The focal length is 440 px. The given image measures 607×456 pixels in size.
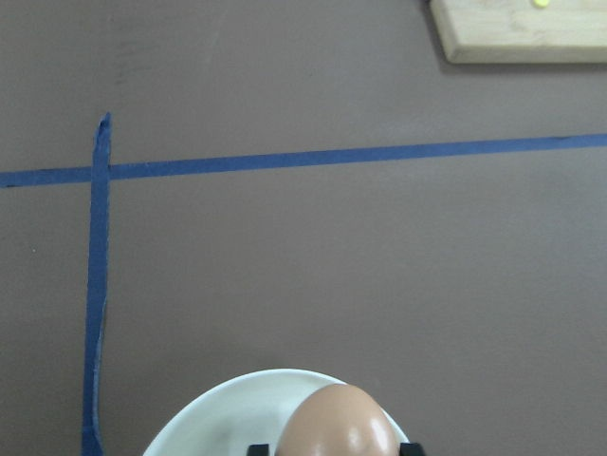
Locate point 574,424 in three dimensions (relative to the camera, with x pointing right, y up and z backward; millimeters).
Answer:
(146, -105, -237)

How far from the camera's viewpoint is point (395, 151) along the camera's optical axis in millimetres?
289

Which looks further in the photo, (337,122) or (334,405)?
(337,122)

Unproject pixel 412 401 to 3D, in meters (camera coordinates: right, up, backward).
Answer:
(0.057, -0.090, -0.232)

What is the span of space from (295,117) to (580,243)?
20.0 centimetres

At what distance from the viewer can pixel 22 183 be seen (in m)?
0.249

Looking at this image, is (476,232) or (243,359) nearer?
(243,359)

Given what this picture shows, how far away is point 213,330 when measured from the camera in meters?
0.233

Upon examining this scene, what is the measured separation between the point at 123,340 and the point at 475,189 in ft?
0.746

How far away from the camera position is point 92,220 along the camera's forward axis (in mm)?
246

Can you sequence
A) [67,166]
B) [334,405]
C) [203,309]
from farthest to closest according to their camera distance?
[67,166] > [203,309] > [334,405]

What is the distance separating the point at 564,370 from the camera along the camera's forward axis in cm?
24.8

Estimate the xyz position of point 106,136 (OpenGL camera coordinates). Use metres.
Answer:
(-0.119, 0.057, -0.267)

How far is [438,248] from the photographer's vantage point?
0.875 feet

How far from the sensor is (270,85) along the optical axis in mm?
297

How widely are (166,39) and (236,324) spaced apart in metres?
0.199

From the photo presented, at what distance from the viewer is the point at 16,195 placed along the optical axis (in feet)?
0.808

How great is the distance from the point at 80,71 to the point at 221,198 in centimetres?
12.7

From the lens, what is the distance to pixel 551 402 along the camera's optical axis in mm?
240

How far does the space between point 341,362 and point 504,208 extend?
145mm

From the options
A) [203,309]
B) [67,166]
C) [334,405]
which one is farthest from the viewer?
[67,166]

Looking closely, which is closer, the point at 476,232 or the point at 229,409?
the point at 229,409

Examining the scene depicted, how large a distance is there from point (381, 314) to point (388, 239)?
0.150ft
